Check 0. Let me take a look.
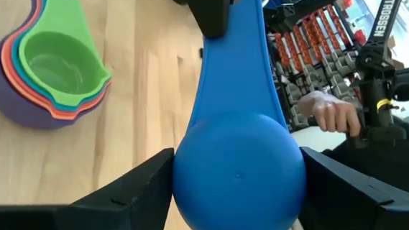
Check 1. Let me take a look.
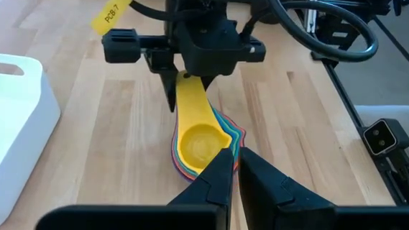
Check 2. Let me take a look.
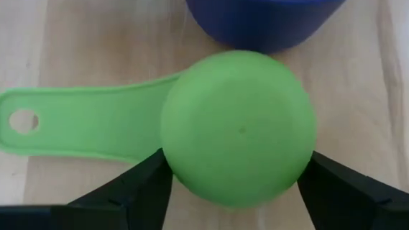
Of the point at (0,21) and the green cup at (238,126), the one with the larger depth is the point at (0,21).
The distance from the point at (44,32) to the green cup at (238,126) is 0.12 m.
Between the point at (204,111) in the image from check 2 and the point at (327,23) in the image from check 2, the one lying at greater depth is the point at (327,23) in the image from check 2.
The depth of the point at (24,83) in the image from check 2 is 0.13 m.
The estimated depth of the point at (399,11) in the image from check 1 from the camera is 0.64 m.
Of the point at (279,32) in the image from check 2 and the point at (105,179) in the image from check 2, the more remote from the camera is the point at (105,179) in the image from check 2.
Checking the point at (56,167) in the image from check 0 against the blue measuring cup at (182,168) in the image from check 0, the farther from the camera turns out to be the point at (56,167) in the image from check 0.
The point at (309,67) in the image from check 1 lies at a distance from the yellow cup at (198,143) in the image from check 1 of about 0.33 m.
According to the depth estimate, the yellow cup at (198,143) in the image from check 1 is 0.26 m from the camera.
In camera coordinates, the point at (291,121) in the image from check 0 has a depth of 3.11 m.
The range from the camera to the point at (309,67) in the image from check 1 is 0.47 m.
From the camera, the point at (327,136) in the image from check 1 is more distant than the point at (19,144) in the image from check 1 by 0.10 m.
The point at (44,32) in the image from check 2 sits 0.13 m from the camera.
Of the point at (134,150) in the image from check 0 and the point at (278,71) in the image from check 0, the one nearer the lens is the point at (134,150) in the image from check 0.
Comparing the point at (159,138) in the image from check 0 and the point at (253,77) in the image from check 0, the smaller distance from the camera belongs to the point at (253,77) in the image from check 0.
